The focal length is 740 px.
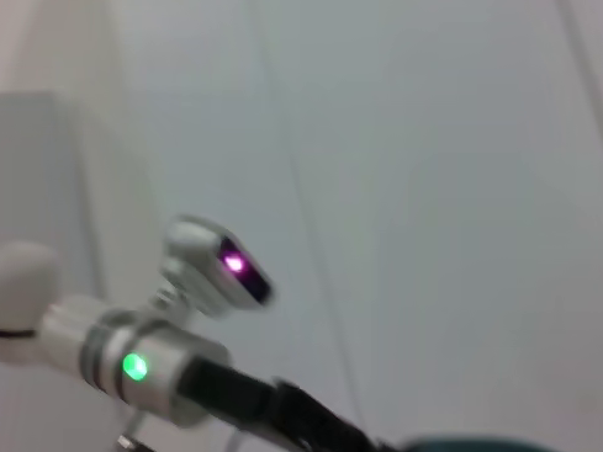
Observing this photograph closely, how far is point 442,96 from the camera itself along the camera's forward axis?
604 mm

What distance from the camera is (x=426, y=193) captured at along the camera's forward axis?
0.640m

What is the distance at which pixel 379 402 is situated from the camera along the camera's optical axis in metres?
0.734

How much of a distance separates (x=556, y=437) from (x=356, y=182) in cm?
28.1

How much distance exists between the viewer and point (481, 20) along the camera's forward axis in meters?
0.551

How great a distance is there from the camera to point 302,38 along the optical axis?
0.700 metres

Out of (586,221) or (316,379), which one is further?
(316,379)

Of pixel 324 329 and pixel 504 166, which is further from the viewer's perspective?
pixel 324 329

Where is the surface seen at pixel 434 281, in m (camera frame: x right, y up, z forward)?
(0.116, -0.048, 0.649)

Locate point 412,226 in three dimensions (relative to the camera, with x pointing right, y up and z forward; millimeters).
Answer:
(98, 0, 659)

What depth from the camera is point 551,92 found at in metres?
0.524

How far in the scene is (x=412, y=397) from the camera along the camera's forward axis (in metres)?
0.694

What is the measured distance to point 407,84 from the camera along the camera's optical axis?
2.057ft

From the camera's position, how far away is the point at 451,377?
2.135 feet

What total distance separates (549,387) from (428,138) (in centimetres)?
21.9

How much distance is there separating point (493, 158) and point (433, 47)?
99 millimetres

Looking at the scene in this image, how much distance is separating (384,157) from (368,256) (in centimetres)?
10.2

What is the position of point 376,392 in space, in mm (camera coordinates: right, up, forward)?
(74, -163, 734)

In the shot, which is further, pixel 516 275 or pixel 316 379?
pixel 316 379

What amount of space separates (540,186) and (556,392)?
0.156 m

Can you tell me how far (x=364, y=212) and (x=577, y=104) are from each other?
246 mm
